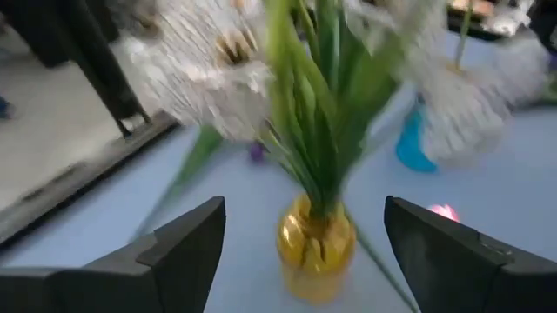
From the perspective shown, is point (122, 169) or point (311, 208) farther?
point (122, 169)

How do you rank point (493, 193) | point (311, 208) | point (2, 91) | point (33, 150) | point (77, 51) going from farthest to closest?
point (2, 91) > point (33, 150) > point (77, 51) > point (493, 193) > point (311, 208)

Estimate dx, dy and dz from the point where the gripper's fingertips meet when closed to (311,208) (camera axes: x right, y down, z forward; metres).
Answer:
(0.011, 0.015, 0.084)

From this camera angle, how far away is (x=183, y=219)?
3.29 inches

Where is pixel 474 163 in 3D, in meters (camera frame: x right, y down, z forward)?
(0.252, 0.005, 0.363)

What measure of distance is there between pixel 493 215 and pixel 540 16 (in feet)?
1.350

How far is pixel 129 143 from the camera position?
0.392m

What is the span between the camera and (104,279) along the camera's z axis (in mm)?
44

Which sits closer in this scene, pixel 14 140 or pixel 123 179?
pixel 123 179

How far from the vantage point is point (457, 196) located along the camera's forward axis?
1.097ft

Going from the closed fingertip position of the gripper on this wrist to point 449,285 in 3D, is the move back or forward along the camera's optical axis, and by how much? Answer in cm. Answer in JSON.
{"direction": "back", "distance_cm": 3.8}

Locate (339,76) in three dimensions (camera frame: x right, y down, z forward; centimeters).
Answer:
(3.0, -4.3, 14.5)

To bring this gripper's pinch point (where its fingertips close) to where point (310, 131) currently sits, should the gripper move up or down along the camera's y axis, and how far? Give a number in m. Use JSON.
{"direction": "up", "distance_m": 0.034}

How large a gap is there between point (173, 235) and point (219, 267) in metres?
0.245

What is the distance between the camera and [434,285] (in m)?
0.077

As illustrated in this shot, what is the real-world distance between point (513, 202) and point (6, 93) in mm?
2759

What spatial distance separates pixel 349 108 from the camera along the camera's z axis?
149 mm

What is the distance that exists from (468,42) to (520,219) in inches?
15.14

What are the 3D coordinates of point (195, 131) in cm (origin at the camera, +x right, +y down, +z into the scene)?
(-12.9, -4.1, 42.3)

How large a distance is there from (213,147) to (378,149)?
0.229m

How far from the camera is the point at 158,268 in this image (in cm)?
5.9

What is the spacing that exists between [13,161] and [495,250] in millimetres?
2130

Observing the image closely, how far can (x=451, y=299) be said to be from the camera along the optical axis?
0.071m

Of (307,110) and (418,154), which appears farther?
(418,154)

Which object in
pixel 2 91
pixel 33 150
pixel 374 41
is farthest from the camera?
pixel 2 91

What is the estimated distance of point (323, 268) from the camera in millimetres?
202

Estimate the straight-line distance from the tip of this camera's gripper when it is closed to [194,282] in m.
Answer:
0.049
